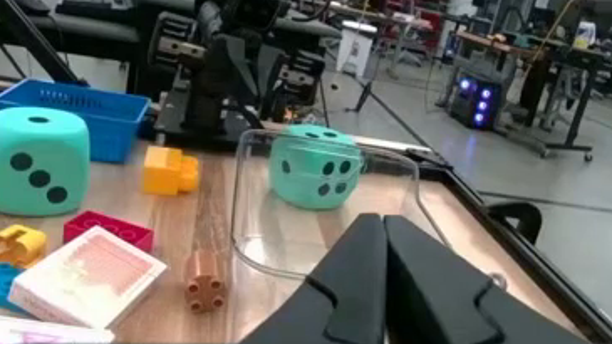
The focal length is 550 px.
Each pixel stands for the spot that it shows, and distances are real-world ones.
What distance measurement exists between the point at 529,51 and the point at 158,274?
4.914m

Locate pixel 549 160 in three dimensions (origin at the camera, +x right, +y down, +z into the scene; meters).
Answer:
(2.104, -0.102, 4.617)

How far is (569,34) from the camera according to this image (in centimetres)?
465.8

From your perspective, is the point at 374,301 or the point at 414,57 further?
the point at 414,57

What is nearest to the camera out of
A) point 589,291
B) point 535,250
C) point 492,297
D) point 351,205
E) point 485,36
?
point 492,297

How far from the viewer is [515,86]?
5139 millimetres

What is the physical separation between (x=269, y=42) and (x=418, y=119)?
4.529 metres

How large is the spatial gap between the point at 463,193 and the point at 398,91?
192.27 inches

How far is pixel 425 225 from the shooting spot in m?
0.664

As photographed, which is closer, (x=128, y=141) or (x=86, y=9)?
(x=128, y=141)

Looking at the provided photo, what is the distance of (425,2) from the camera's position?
5.329 meters

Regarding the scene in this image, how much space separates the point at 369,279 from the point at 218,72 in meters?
0.502

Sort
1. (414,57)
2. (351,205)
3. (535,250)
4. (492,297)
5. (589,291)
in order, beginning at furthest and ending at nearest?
(414,57), (589,291), (351,205), (535,250), (492,297)

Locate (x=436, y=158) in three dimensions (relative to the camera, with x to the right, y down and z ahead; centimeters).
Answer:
(21.1, -2.2, 87.1)

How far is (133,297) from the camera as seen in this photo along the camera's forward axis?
0.392 metres

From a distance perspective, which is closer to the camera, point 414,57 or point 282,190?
point 282,190

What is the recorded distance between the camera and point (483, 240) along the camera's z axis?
656 millimetres

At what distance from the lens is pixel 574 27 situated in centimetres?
460.6

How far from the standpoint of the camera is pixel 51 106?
0.695 meters

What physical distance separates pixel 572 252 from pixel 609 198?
1.263m

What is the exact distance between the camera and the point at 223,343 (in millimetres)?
394

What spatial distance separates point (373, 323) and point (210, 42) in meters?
0.509

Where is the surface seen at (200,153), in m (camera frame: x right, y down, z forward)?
(-0.140, -0.025, 0.737)
